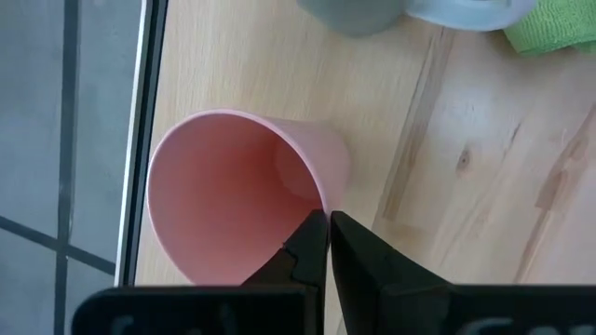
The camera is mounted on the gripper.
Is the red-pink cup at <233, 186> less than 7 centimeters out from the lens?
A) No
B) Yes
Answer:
A) No
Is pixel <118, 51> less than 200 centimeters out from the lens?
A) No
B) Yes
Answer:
B) Yes
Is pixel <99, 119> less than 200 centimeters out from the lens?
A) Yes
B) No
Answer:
A) Yes
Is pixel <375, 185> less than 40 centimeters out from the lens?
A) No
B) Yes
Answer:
B) Yes
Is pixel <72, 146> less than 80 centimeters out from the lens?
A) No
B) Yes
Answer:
A) No
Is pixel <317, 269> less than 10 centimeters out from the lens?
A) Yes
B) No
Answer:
A) Yes
